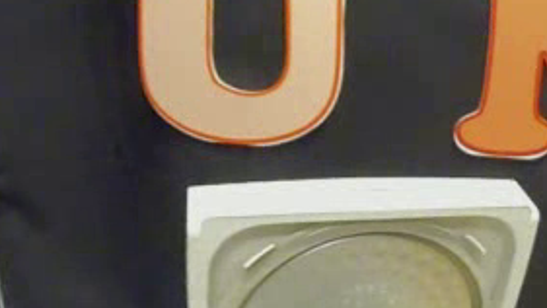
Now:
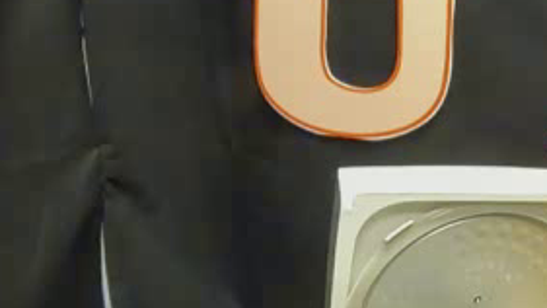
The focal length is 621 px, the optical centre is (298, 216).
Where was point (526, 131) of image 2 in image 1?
[425, 131]
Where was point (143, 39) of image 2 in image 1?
[27, 47]
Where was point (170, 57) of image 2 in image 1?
[54, 65]
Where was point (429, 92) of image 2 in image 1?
[320, 93]
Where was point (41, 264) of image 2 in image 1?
out of view
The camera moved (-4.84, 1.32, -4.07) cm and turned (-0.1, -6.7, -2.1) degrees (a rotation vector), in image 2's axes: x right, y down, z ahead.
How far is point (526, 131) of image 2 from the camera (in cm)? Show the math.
In image 1: (425, 131)
Lens distortion: too large to triangulate
Depth ~ 72.2 cm
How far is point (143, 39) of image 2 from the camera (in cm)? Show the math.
In image 1: (27, 47)
Lens distortion: too large to triangulate
Depth ~ 89.0 cm
